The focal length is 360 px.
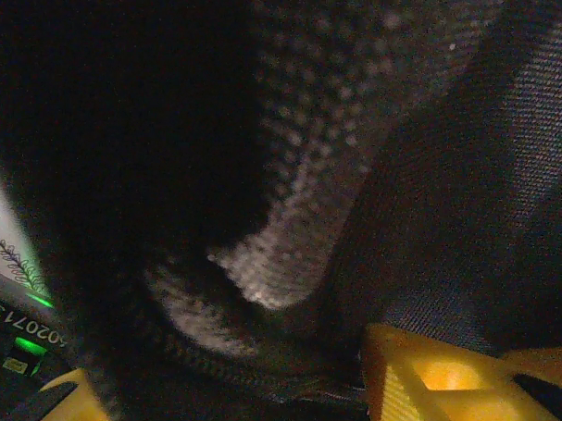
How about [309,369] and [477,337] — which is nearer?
[309,369]

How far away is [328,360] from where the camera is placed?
0.324 ft

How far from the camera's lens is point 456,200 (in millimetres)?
102

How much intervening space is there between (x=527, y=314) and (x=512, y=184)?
1.84 inches

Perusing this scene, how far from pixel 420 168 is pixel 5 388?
0.470ft

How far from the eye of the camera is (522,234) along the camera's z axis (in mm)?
106

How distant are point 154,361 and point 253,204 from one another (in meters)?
0.04

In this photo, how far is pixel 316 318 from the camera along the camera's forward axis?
0.309ft

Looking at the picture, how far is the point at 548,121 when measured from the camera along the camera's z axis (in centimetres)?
8.8

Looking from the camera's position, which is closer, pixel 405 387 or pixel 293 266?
pixel 405 387

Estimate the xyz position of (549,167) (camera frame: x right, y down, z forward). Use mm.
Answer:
(72, -11, 94)

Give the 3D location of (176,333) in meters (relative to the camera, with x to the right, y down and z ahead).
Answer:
(-0.023, 0.027, 0.079)

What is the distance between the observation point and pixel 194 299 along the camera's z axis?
0.262 feet

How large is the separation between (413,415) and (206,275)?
0.160 feet

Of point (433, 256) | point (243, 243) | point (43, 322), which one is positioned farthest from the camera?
point (43, 322)

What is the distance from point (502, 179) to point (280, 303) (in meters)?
0.07

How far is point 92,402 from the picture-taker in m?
0.06

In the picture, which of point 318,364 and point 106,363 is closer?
point 106,363

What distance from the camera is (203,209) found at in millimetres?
80

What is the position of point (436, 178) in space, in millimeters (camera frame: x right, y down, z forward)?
(42, -9, 96)

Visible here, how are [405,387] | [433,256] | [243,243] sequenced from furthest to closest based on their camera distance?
[433,256] > [243,243] > [405,387]

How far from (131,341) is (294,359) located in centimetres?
4.2

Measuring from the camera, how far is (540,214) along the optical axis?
102mm
